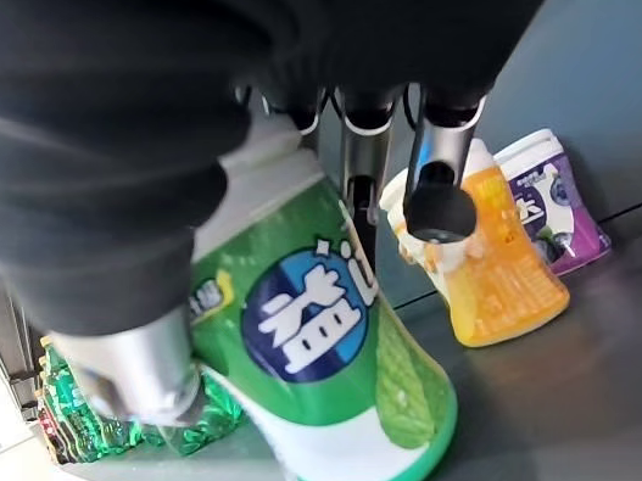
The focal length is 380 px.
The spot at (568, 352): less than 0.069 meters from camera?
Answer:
nope
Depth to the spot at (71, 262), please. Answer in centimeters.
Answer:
6.2
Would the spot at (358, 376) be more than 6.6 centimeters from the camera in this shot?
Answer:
yep
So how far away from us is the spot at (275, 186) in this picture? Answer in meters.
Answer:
0.093
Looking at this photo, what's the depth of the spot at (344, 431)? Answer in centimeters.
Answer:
9.9
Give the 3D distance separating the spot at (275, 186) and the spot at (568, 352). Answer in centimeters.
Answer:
14.3
